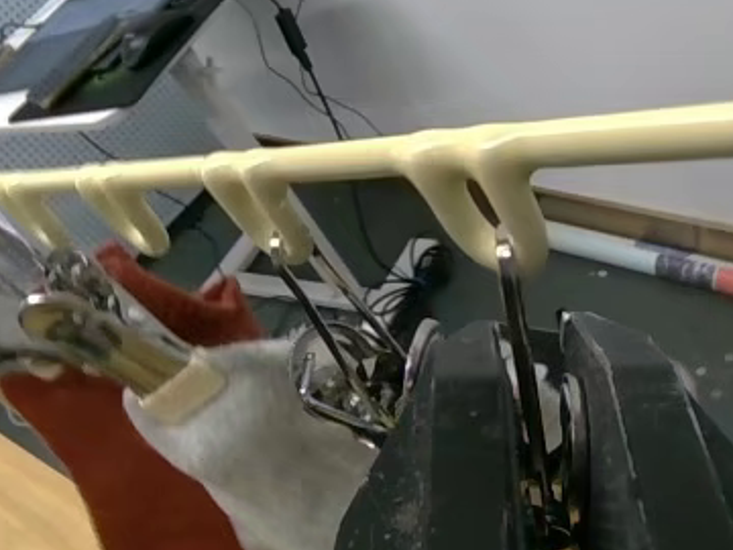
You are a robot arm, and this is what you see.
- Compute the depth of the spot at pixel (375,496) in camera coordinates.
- Depth: 7.0 cm.
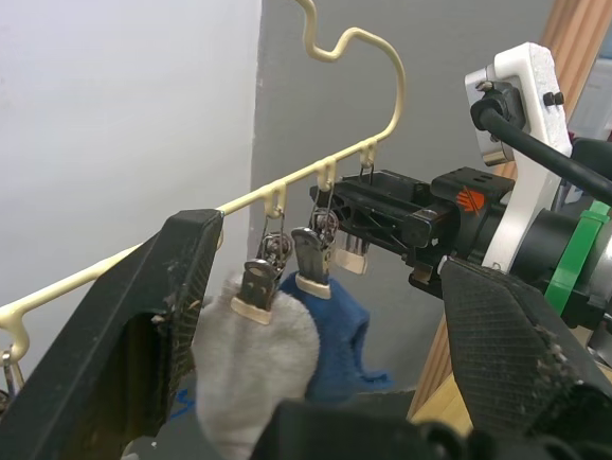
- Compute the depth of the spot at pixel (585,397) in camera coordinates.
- Depth: 6.4 cm.
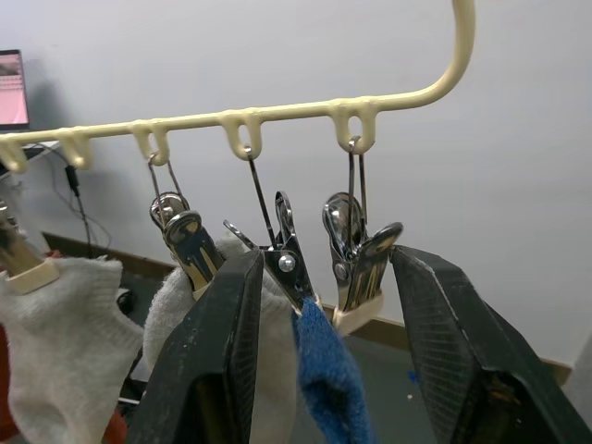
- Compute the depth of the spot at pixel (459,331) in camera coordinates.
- Depth: 6.6 cm.
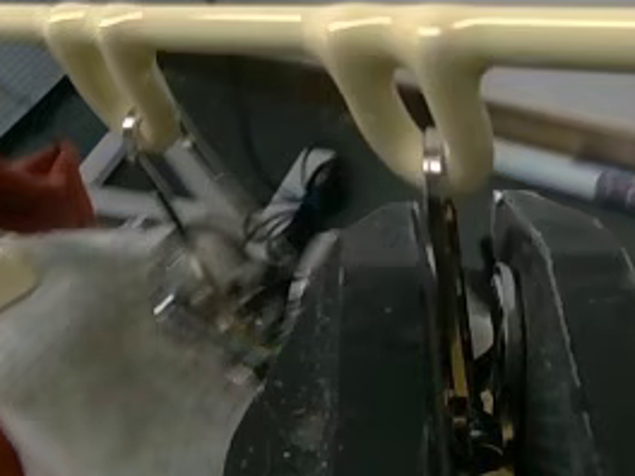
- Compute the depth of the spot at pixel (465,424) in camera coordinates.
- Depth: 8.5 cm.
